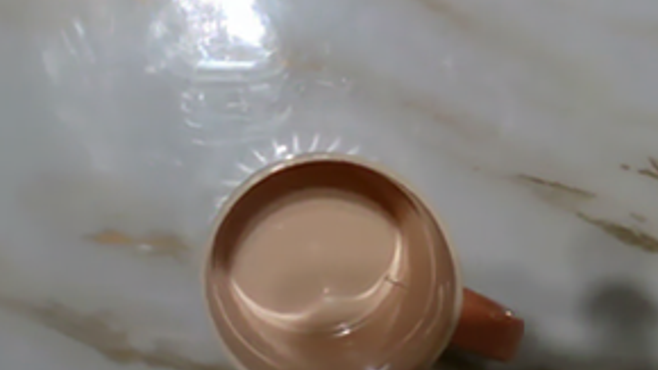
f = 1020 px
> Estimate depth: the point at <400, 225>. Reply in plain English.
The distance between the lens and the point at <400, 225> is 42.9 cm.
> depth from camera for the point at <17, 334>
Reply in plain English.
The distance between the lens and the point at <17, 334> is 42.6 cm.
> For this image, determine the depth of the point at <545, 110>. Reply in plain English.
Along the camera's viewing axis, the point at <545, 110> is 43.8 cm out.
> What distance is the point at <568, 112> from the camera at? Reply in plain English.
The point at <568, 112> has a depth from the camera of 43.8 cm.
